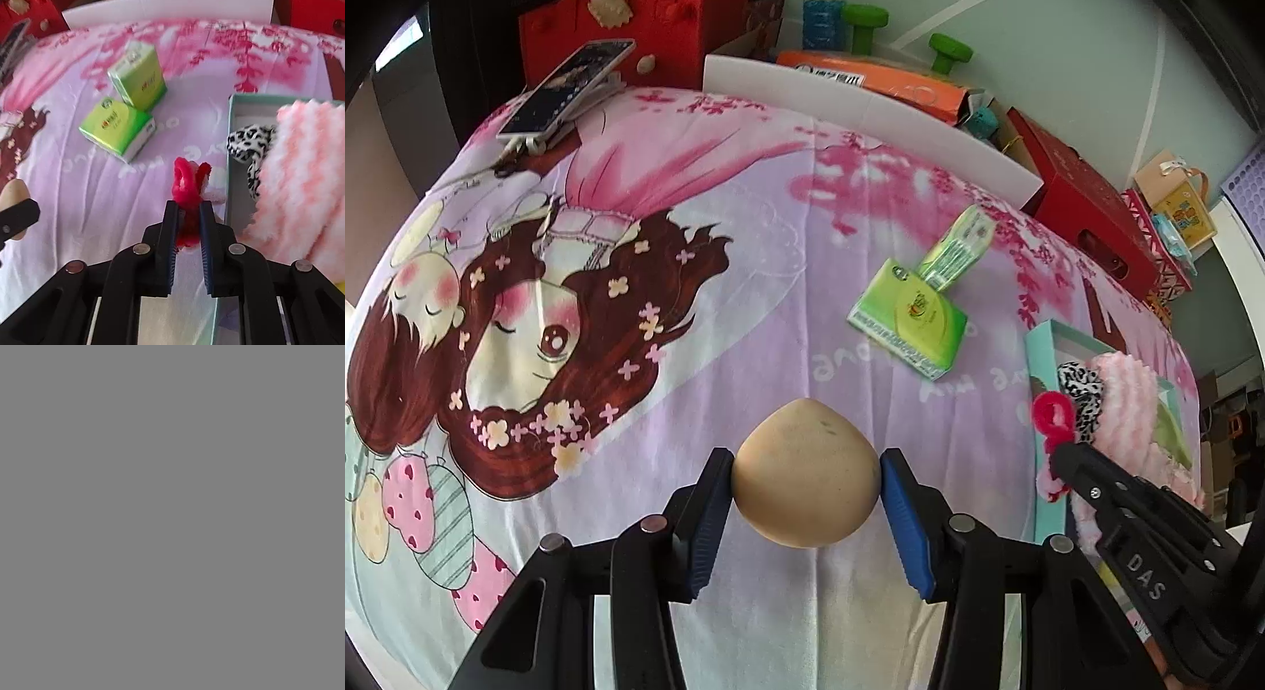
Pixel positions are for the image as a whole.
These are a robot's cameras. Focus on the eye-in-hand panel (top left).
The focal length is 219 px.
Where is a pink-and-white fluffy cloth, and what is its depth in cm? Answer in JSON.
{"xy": [306, 168], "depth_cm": 10.9}
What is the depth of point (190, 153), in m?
0.20
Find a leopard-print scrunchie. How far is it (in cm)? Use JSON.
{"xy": [247, 144], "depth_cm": 13.4}
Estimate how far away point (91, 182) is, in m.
0.19
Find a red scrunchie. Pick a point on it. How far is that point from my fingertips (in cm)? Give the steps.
Where the fingertips would meet: pixel (187, 210), depth ~ 12.9 cm
Red scrunchie: pixel (188, 204), depth ~ 12.5 cm
Forward = object depth - fingertip depth = 12.5 - 12.9 = -0.4 cm
Right of the fingertips ~ 0.0 cm
Down from the fingertips ~ -0.5 cm
Total distance = sqrt(forward**2 + right**2 + down**2) = sqrt((-0.4)**2 + 0.0**2 + (-0.5)**2) = 0.6 cm
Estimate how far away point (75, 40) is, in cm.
32.1
